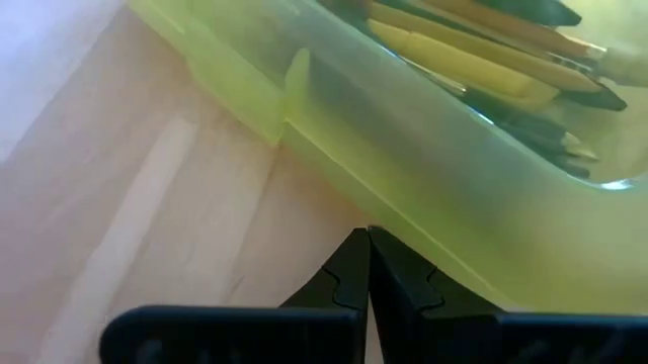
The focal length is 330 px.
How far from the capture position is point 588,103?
5.86 inches

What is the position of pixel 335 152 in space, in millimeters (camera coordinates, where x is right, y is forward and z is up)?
(3, 130, 13)

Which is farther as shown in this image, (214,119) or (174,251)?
(214,119)

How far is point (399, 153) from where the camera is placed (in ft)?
0.427

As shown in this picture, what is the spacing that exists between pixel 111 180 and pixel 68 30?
77mm

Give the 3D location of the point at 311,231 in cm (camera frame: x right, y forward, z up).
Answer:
(-0.6, 12.0, -1.7)

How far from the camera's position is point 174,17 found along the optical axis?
139mm

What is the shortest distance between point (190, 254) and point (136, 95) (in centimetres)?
7.2

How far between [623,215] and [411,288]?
110 millimetres

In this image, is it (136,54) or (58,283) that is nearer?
(58,283)

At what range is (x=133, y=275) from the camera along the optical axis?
10.8cm

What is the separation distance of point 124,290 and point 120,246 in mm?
15

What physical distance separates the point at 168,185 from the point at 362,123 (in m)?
0.079

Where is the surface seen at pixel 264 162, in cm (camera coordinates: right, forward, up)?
(-2.4, 12.9, 0.9)

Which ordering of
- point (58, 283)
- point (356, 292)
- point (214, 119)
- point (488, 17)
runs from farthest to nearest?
point (488, 17), point (214, 119), point (58, 283), point (356, 292)

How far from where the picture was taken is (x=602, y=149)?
0.465 ft

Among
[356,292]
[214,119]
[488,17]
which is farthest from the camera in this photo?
[488,17]

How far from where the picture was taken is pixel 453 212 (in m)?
0.125

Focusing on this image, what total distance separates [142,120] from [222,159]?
0.037 metres

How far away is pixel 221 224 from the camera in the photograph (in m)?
0.118

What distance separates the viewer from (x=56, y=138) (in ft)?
0.409

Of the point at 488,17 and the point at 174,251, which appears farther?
the point at 488,17

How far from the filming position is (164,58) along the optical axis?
142 millimetres
